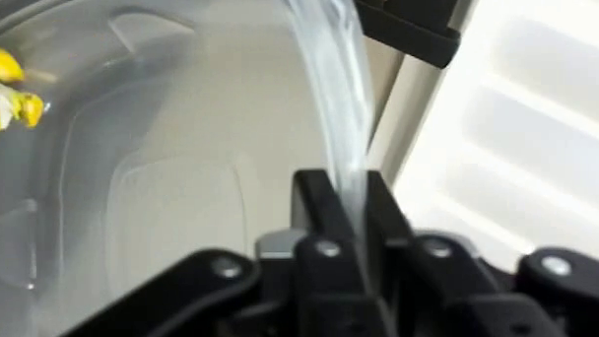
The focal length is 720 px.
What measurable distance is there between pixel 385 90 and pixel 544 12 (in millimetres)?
153

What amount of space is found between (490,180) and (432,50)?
0.592 feet

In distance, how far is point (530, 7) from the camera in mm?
616

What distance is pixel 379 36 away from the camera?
1.882 ft

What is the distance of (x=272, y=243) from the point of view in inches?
5.48

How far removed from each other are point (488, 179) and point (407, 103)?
101 millimetres

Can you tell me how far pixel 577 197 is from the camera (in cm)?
66.1

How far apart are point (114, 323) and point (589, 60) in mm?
585

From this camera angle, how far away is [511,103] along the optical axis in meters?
0.653

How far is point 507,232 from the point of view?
0.700m

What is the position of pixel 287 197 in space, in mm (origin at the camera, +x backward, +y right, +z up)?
(-226, -4, -9)

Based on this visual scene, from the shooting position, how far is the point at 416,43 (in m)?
0.561

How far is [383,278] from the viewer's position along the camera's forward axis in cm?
13.9

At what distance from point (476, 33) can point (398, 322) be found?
54.3cm

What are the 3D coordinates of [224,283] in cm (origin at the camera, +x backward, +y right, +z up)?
(-11.6, -1.2, -1.8)

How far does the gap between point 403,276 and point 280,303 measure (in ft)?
0.076

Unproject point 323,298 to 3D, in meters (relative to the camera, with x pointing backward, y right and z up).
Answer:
(-0.107, 0.003, -0.019)

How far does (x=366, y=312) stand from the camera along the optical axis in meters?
0.104
